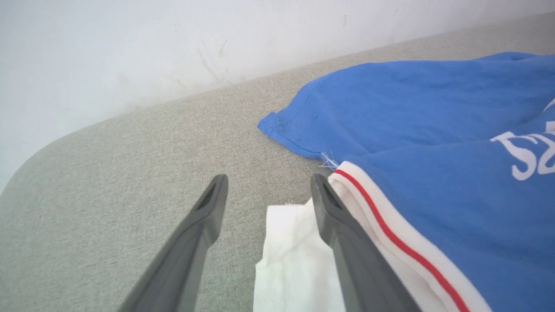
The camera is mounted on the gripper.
depth from camera for the spot at pixel (119, 185)
Tell me briefly.
Depth: 8.4 inches.
Is the spot at pixel (285, 214) more than 20 inches from where the picture was taken?
Nope
How far is the spot at pixel (399, 32) from me, looking through this camera? Tell me briefly.
17.1 inches or so.
State how much farther from the camera the spot at pixel (271, 17) is than the spot at pixel (115, 119). Tell me briefly.
About 2.2 inches further away.
Now find how far the spot at pixel (168, 55) is from the spot at pixel (399, 32). Tell me briefly.
roughly 17.8 inches
